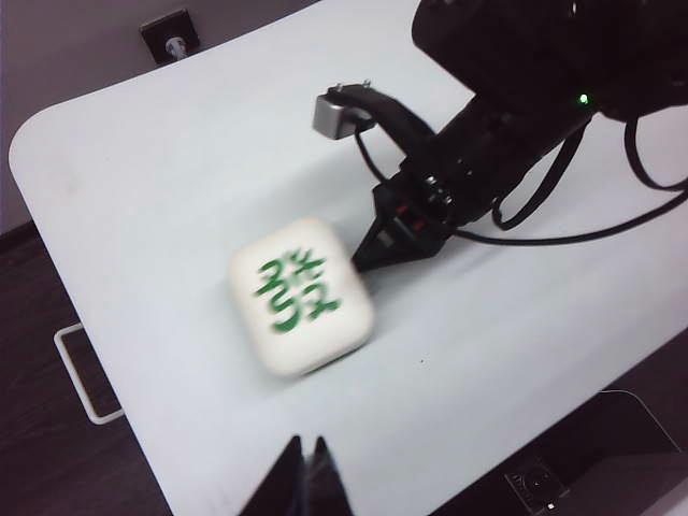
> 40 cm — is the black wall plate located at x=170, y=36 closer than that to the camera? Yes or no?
No.
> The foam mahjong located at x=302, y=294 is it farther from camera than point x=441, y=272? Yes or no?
No.
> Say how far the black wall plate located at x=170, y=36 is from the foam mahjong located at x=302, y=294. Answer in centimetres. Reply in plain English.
About 70.7 cm, straight-line.
